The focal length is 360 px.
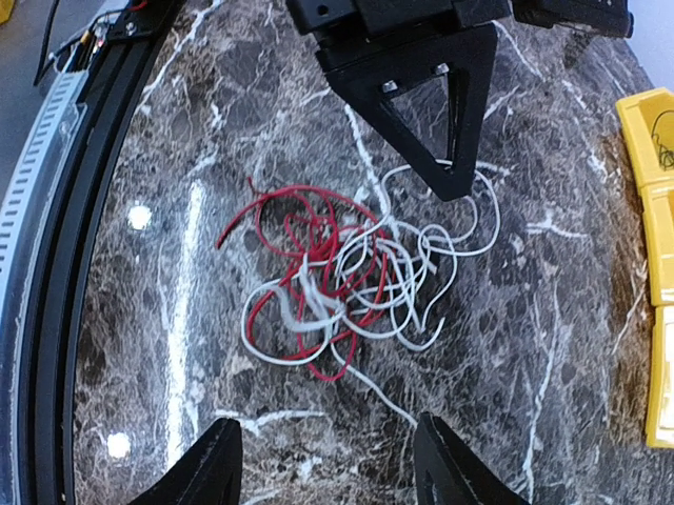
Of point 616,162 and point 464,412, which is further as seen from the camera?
point 616,162

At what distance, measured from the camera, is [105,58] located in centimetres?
30.6

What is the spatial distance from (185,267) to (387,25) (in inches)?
7.93

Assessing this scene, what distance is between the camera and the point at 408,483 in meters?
0.20

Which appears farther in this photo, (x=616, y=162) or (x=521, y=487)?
(x=616, y=162)

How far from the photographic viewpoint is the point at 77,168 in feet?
0.85

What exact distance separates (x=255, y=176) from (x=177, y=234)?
7.2cm

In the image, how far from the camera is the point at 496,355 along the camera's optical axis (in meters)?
0.23

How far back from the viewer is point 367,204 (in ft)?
0.85

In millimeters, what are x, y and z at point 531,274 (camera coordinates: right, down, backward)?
(159, 16, -251)

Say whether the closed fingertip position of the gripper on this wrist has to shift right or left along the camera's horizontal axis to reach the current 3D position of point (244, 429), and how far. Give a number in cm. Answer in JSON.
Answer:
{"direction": "left", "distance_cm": 5.2}

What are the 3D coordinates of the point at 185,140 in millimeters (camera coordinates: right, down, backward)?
(-116, -93, -272)

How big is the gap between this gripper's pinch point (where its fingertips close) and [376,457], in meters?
0.14

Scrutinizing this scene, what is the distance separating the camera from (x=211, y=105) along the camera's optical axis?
0.28 m

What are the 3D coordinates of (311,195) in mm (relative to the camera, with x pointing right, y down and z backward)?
(-12, -42, -261)

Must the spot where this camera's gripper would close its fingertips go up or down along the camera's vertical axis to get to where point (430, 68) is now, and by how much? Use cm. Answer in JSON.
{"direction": "up", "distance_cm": 11.4}

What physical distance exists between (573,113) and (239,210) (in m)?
0.37

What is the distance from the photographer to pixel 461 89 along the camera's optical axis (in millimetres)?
120

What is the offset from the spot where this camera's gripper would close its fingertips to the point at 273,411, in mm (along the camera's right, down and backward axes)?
(-34, 48, -117)

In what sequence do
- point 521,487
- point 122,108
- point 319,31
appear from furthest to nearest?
1. point 122,108
2. point 521,487
3. point 319,31

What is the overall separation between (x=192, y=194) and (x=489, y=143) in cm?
25.3

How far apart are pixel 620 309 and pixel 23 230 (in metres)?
0.53

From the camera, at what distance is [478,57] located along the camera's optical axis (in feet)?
0.34

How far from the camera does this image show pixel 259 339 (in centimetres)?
22.5

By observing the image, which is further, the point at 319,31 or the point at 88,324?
the point at 88,324

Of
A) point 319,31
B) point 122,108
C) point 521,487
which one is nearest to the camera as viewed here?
point 319,31
